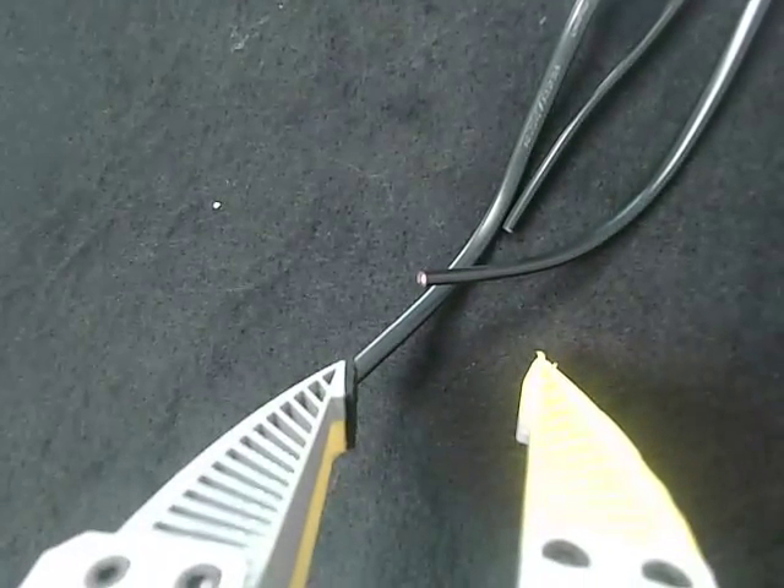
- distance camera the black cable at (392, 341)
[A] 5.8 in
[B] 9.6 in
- [A]
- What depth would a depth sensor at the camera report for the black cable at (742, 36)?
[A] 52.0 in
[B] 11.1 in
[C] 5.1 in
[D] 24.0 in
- [C]
